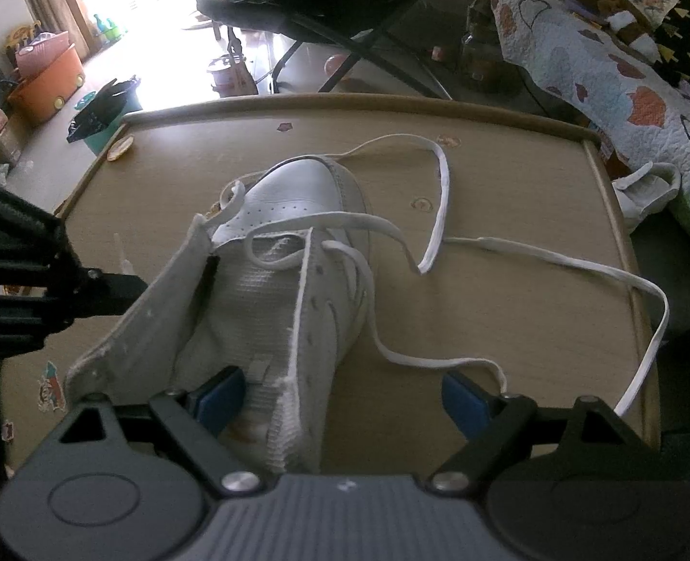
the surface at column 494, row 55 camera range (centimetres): 92.9
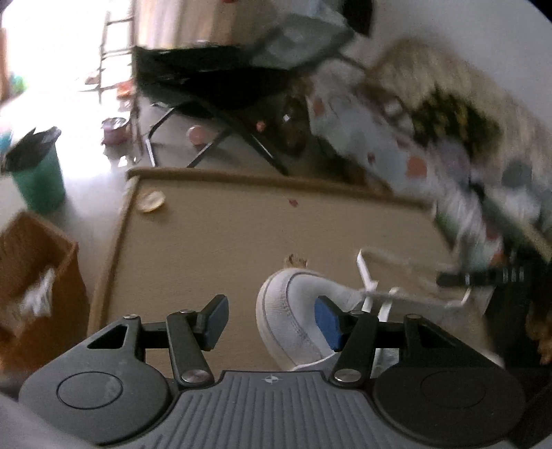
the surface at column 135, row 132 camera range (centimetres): 85.6
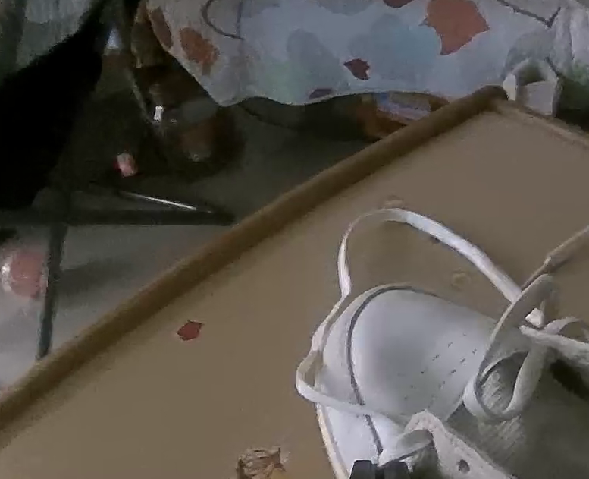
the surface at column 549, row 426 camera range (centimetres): 15.7
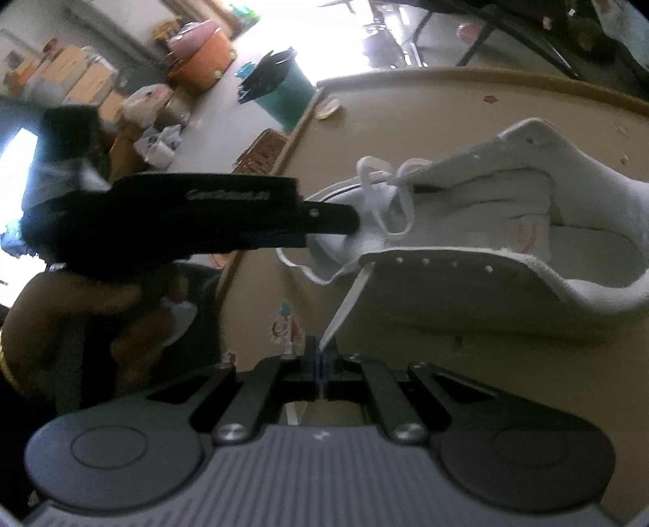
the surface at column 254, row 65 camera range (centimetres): 140.9
